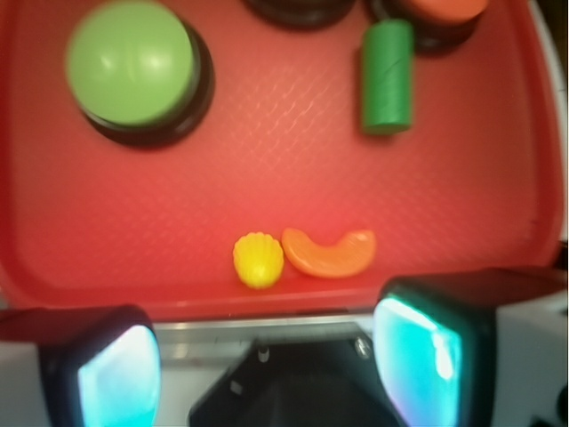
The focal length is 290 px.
Determine the physical width of the small yellow toy corn cob.
1) 0.7 inches
2) 1.9 inches
3) 0.4 inches
4) 1.2 inches

4

Estimate the distance that separates the green cylinder at (x=388, y=75) and the pale green button at (x=131, y=62).
1) 21.9 inches
2) 2.8 inches
3) 5.6 inches
4) 11.1 inches

3

